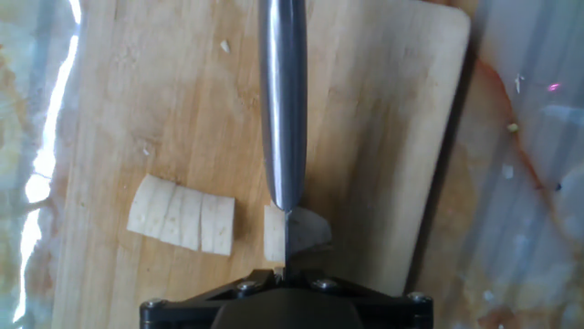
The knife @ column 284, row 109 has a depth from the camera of fourteen centimetres.
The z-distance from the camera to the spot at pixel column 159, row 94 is twenty-six centimetres.
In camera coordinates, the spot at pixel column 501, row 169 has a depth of twenty-eight centimetres.
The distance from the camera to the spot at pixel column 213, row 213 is twenty-six centimetres.
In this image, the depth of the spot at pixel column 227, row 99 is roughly twenty-six centimetres.
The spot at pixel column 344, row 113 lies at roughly twenty-six centimetres from the camera.
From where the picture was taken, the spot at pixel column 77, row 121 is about twenty-seven centimetres away.
